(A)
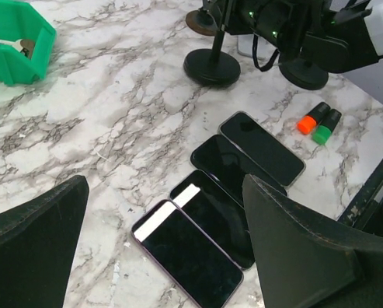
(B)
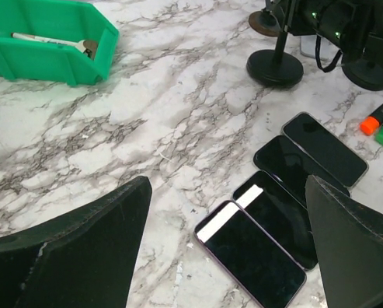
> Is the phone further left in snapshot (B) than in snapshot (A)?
no
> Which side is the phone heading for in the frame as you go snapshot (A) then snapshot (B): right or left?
right
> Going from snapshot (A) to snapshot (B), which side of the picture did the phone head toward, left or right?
right
